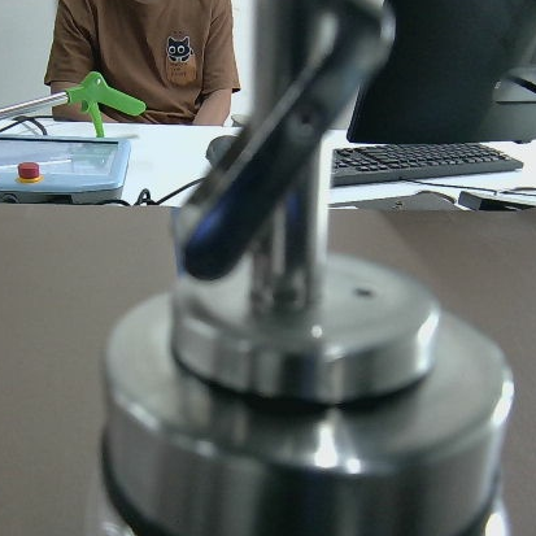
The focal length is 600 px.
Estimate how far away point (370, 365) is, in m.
0.16
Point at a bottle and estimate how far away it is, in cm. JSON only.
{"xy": [301, 475], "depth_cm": 14.6}
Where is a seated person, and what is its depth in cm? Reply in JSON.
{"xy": [146, 49], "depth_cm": 154.3}
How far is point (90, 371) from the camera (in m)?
0.36
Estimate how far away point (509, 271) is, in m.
0.51
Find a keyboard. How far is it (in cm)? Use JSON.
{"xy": [430, 161], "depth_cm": 105.7}
